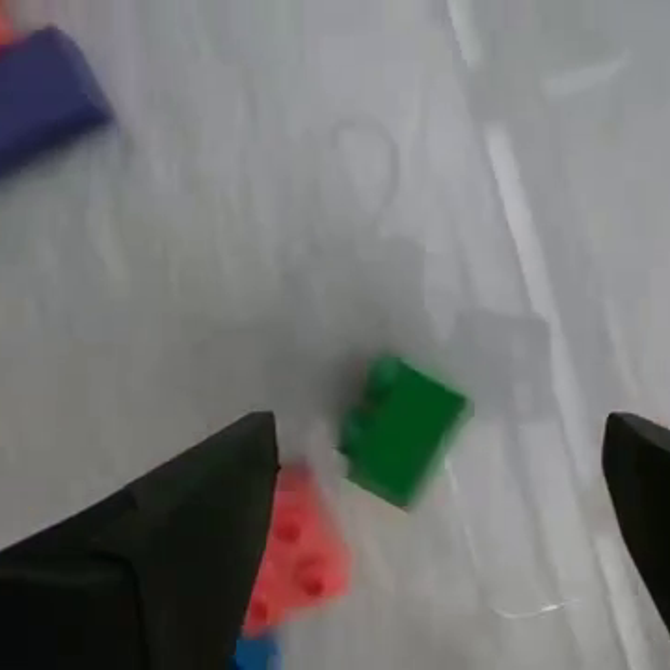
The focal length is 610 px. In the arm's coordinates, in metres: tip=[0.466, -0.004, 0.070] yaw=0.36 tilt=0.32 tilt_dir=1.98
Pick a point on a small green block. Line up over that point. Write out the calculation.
Small green block: at (402, 428)
Spot straight below the gripper: (429, 407)
Gap right in the picture ≈ -0.007 m
Gap up in the picture ≈ -0.005 m
Picture right, in the arm's axes = (cos(yaw), sin(yaw)) = (cos(0.36), sin(0.36)) = (0.936, 0.352)
Picture up, in the arm's axes = (-sin(yaw), cos(yaw)) = (-0.352, 0.936)
Move = gap right × picture right + gap up × picture up = -0.007 × (0.936, 0.352) + (-0.005) × (-0.352, 0.936) = (-0.005, -0.007) m
Goal = tip + move = (0.466, -0.004) + (-0.005, -0.007) = (0.461, -0.011) m
Length of the move = √((-0.005)² + (-0.007)²) = 0.009 m
Lined up already (within 0.02 m)? 0.009 < 0.02, so yes
